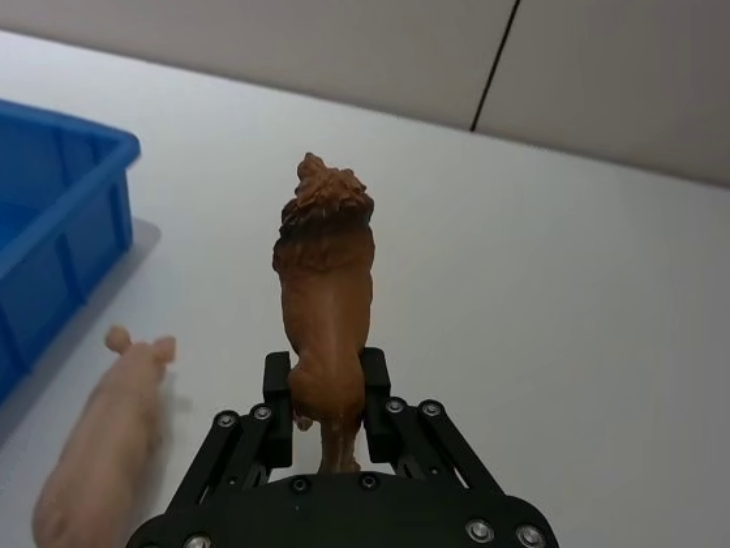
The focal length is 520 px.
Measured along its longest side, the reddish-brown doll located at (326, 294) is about 80 millimeters.
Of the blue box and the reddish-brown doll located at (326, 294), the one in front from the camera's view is the reddish-brown doll.
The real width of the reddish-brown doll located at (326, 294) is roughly 28 millimeters.
